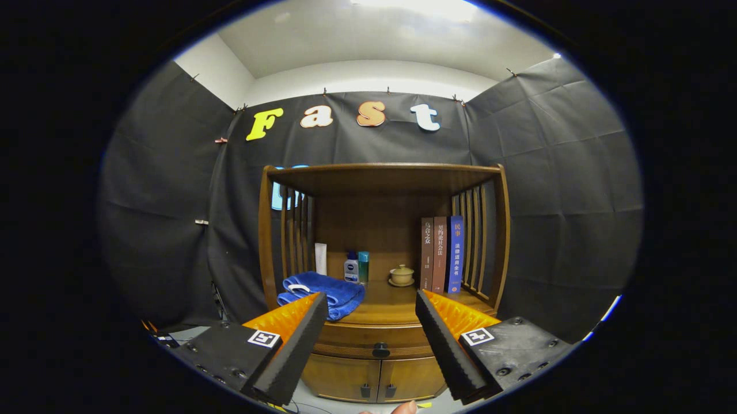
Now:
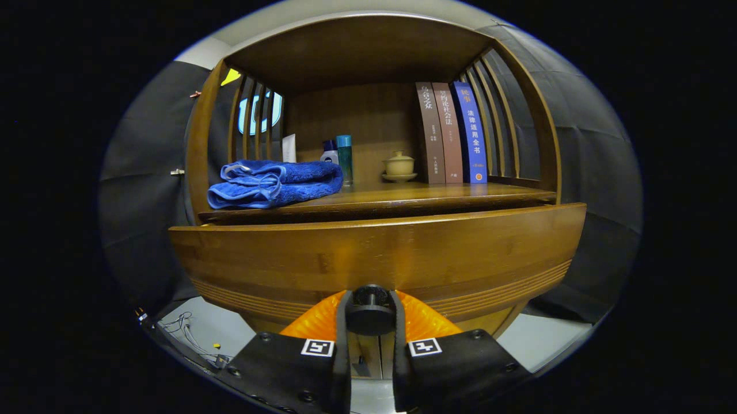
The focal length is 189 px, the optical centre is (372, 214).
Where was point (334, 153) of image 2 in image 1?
[355, 262]
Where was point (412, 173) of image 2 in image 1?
[409, 282]
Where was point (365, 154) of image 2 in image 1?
[378, 261]
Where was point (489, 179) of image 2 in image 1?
[462, 289]
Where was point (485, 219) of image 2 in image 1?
hidden
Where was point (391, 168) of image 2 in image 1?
[396, 279]
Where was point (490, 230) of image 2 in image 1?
hidden
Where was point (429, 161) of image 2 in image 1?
[422, 280]
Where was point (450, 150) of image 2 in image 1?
[437, 272]
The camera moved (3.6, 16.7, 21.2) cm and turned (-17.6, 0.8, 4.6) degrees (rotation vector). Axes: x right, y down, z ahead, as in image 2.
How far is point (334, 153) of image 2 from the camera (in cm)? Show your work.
Same point in image 1: (355, 262)
Lens distortion: too large to triangulate
Depth ≈ 44.6 cm
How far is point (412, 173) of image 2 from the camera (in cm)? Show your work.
Same point in image 1: (409, 282)
Lens distortion: too large to triangulate
Depth ≈ 43.4 cm
